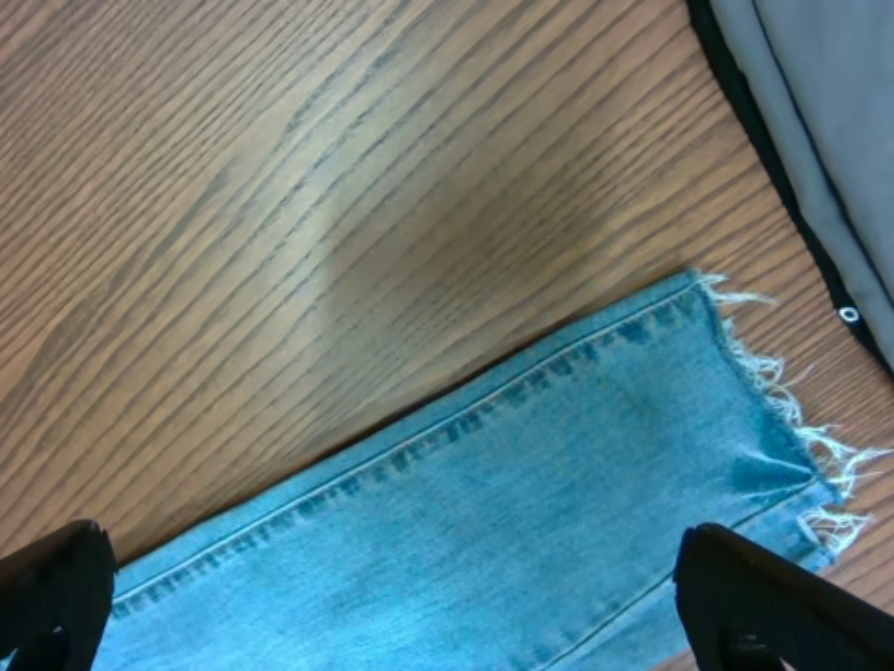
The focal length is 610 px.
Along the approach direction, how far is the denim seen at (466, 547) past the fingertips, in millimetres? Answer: About 157 millimetres along the axis.
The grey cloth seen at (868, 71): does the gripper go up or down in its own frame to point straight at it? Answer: Go up.
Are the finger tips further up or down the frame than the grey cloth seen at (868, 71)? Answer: The finger tips are further down in the frame.
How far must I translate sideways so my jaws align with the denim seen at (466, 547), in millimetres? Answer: Looks like 35 millimetres right.
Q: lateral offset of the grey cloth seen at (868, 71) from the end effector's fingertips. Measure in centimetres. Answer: About 18.1 centimetres right.
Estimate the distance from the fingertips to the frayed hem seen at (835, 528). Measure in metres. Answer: Around 0.296 metres, I'd say.
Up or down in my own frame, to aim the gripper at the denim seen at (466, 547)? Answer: Move the gripper down.
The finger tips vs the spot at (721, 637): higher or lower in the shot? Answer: The finger tips are higher in the shot.
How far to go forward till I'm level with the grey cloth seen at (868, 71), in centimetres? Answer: Approx. 18.0 centimetres.
